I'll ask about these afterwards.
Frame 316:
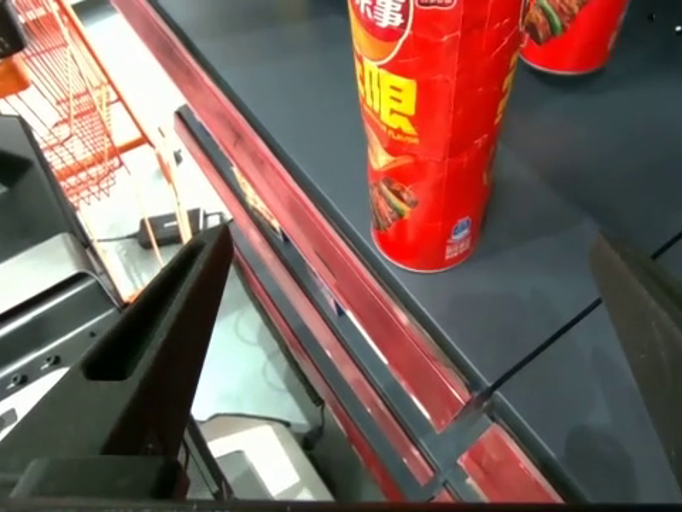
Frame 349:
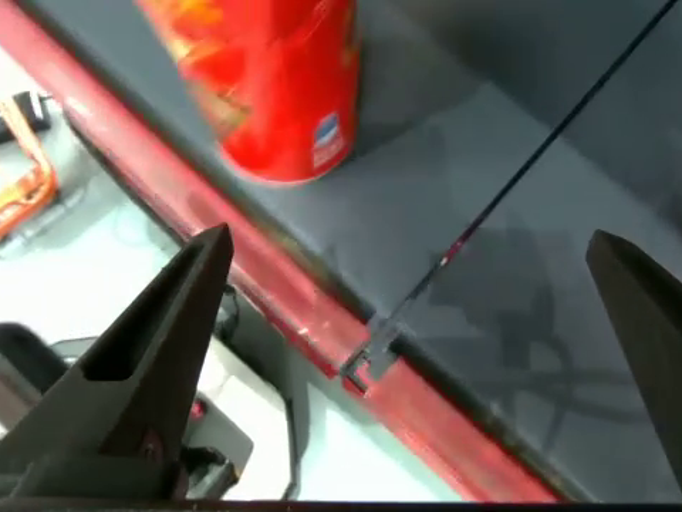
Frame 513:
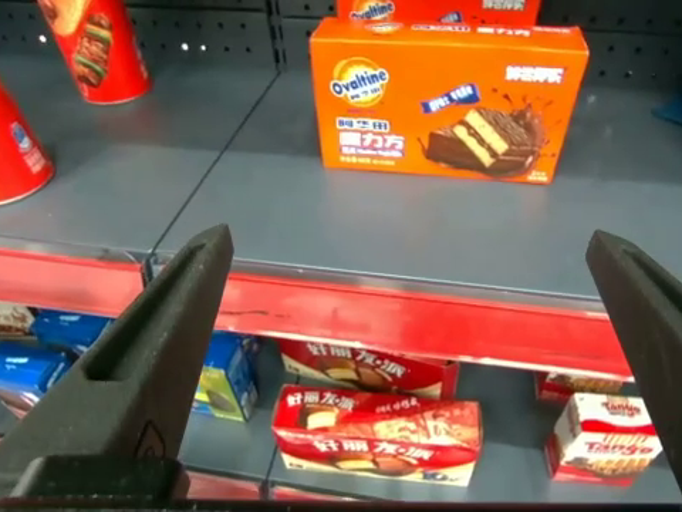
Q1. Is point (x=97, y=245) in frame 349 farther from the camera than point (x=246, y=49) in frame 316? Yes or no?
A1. yes

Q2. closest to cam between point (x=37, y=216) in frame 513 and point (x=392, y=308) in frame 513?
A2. point (x=392, y=308) in frame 513

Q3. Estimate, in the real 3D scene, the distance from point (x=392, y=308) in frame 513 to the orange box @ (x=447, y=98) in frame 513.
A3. 15.7 cm

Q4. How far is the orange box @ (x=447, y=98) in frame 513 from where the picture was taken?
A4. 32.9 cm

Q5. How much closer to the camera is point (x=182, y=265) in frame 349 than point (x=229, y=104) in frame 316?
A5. 27.3 cm

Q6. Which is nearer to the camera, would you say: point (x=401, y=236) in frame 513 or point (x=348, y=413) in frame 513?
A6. point (x=401, y=236) in frame 513

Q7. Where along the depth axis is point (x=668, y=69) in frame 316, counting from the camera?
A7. 34.2 cm

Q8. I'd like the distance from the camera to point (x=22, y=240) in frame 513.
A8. 33.2 cm

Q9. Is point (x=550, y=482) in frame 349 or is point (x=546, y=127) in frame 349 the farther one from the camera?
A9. point (x=546, y=127) in frame 349

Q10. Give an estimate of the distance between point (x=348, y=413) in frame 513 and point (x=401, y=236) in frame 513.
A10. 27.5 cm

